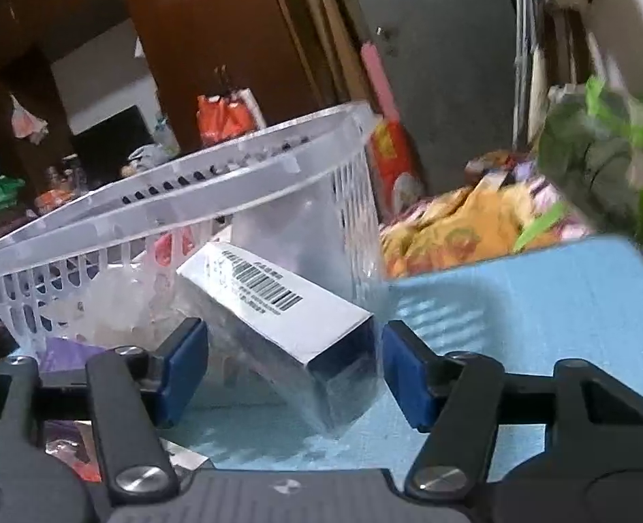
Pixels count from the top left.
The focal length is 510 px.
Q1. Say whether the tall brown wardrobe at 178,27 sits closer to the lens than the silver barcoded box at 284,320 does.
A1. No.

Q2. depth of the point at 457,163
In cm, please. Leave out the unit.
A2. 259.8

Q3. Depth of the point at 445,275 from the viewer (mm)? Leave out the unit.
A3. 350

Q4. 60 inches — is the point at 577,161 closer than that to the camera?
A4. Yes.

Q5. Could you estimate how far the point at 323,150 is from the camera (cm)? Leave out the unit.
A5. 21.7

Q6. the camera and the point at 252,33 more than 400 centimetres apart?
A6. No.

